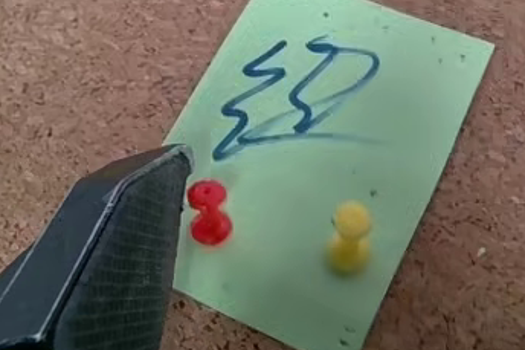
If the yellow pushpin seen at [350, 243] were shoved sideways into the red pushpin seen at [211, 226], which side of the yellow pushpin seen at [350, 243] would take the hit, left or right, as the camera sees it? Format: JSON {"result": "left"}
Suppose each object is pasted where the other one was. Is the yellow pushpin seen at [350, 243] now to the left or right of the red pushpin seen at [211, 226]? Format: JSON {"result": "left"}
